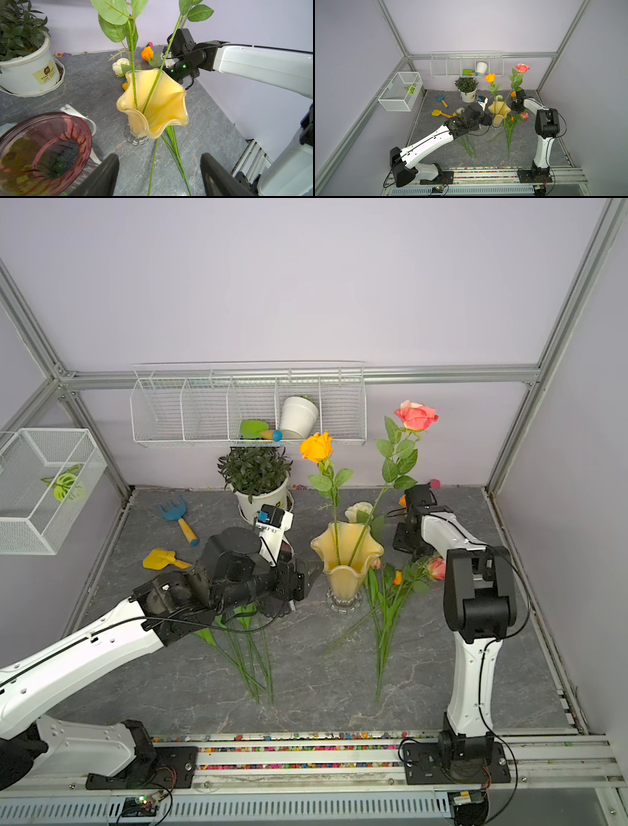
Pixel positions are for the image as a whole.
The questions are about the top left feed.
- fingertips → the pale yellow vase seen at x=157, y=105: 7.6 in
